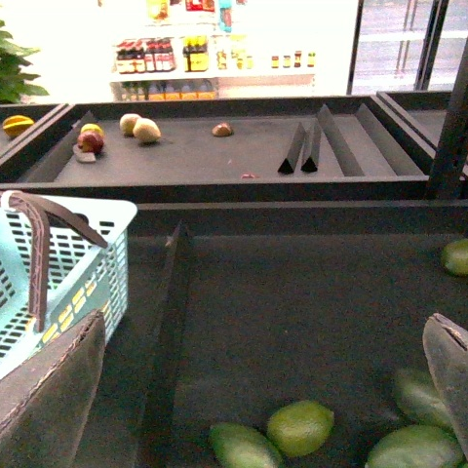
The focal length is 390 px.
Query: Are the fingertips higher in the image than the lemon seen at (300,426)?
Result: Yes.
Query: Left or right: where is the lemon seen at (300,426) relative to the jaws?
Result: Right.
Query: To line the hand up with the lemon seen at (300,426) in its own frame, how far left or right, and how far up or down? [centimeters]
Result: Right 7.0 cm, then down 34.0 cm.
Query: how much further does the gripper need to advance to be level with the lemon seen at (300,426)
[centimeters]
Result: 20.1 cm.
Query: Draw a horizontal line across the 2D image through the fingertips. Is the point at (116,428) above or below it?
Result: Below.
